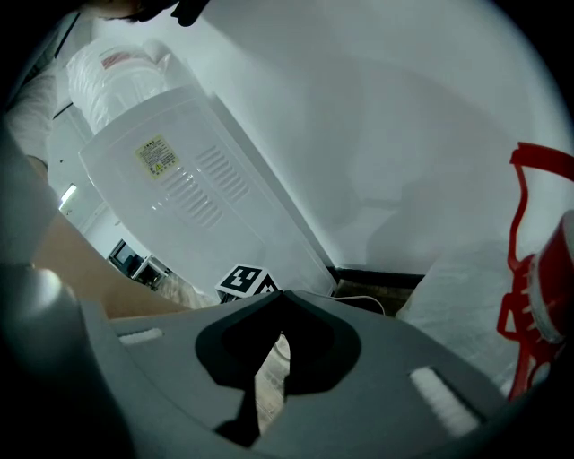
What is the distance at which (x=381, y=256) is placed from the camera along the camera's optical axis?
1.104 feet

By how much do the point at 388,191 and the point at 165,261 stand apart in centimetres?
41.2

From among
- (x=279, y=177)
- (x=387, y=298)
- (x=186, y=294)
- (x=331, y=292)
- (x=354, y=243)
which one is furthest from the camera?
(x=186, y=294)

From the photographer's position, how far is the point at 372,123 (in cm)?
14.8

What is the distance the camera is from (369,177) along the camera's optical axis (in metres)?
0.213

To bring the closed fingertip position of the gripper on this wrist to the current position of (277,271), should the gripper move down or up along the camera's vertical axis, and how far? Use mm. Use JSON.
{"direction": "down", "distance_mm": 60}

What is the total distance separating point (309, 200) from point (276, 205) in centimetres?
8.4

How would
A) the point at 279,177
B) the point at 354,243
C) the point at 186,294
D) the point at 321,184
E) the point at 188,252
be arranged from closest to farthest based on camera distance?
the point at 188,252
the point at 321,184
the point at 279,177
the point at 354,243
the point at 186,294

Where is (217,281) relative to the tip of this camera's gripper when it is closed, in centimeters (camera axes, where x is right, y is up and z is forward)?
(-13.1, -5.5, 13.6)

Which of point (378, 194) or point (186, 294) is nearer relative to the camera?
point (378, 194)

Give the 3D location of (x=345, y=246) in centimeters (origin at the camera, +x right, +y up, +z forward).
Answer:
(18.0, -6.1, 39.1)

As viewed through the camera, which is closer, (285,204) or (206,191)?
(206,191)

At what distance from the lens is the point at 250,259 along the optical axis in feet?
0.944

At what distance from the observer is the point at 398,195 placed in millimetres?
203

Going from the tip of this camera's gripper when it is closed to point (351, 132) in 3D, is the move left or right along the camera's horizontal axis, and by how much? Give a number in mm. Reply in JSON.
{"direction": "right", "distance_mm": 108}

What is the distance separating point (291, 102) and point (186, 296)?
1.867 meters

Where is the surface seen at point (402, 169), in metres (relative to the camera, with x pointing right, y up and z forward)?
(0.187, 0.093, 0.170)

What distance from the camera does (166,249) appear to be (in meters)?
0.183

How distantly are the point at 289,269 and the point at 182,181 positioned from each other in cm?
31.8

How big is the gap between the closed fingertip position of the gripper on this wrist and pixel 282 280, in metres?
0.261

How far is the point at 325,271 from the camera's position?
0.472 m

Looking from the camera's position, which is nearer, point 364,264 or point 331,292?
point 364,264

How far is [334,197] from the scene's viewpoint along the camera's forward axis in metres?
0.288

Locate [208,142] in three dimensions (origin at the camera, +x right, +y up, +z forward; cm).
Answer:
(-15.1, 16.4, 21.5)

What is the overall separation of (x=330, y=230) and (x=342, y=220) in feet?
0.197

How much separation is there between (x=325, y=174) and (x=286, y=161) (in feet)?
0.293

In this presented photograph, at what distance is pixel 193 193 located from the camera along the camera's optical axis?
0.682 feet
